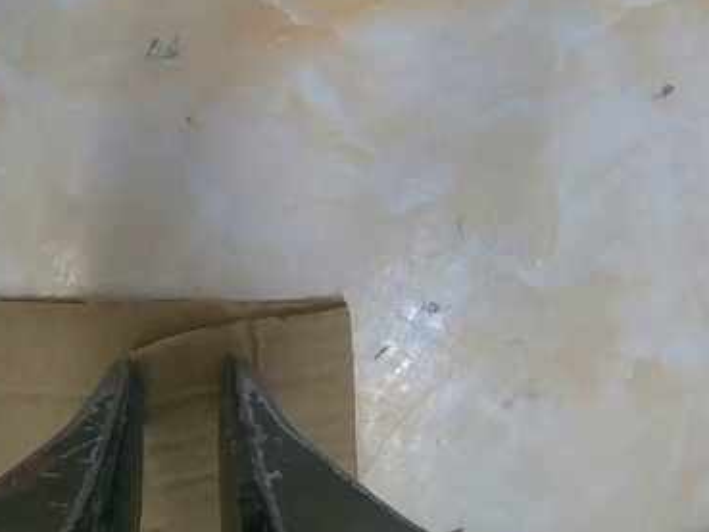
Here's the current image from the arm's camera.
dist the surface at 540,377 to the surface at 696,210: 4 cm
spatial distance the surface at 252,329 to the surface at 500,492: 6 cm
the surface at 540,377 distance from viewpoint: 16 cm
the surface at 611,8 distance from viewpoint: 15 cm
the surface at 252,329 camera depth: 15 cm
depth reading for the surface at 187,411: 15 cm
